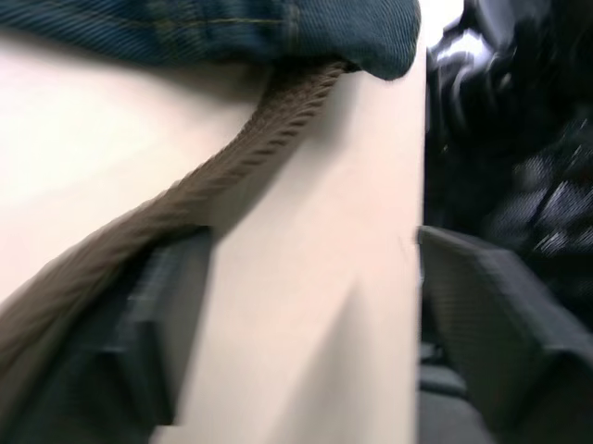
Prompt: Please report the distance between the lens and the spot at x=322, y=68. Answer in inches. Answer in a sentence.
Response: The spot at x=322, y=68 sits 4.3 inches from the camera.

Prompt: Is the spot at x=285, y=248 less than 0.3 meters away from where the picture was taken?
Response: yep

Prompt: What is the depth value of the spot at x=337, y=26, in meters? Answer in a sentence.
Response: Looking through the camera, the spot at x=337, y=26 is about 0.113 meters away.

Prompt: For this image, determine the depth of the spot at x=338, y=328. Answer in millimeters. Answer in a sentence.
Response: From the viewpoint of this photo, the spot at x=338, y=328 is 136 millimeters away.

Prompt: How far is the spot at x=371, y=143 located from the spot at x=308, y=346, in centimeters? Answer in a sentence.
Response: Taking depth into account, the spot at x=371, y=143 and the spot at x=308, y=346 are 10.2 centimeters apart.

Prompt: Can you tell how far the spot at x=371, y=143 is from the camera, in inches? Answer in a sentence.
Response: From the viewpoint of this photo, the spot at x=371, y=143 is 7.0 inches away.

